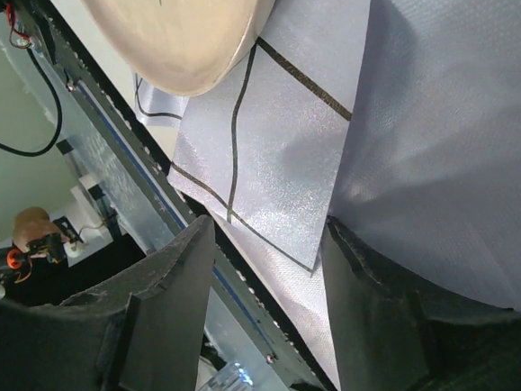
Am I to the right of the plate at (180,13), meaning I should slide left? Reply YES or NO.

YES.

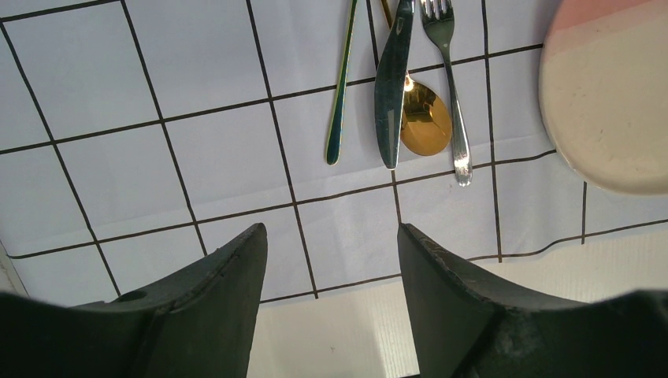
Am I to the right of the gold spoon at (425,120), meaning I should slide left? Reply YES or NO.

NO.

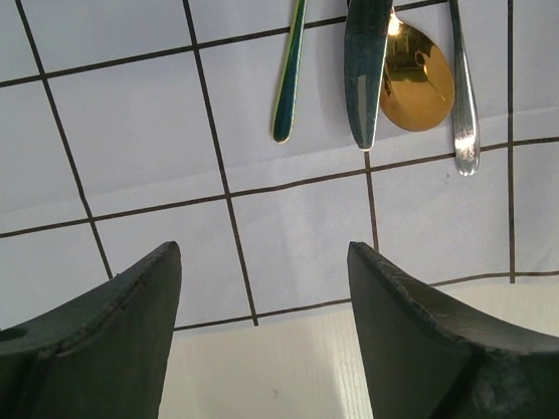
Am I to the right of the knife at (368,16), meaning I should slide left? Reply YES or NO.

NO.

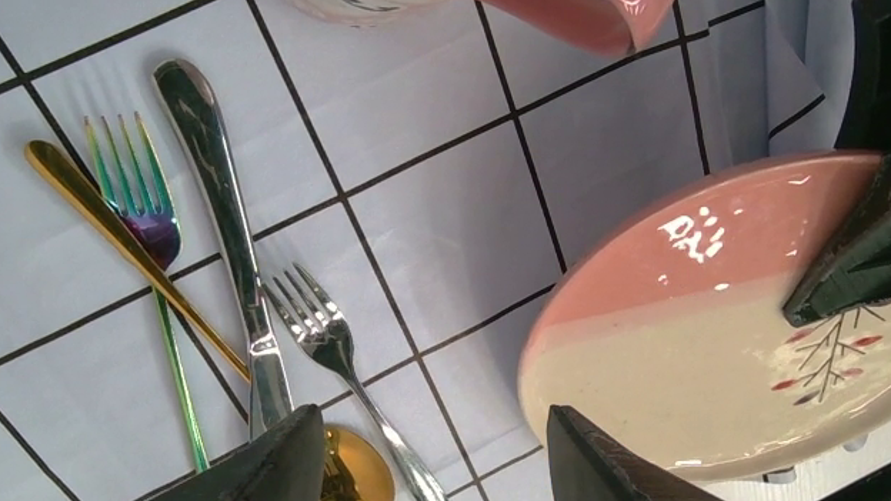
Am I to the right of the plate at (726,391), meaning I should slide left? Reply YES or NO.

NO.

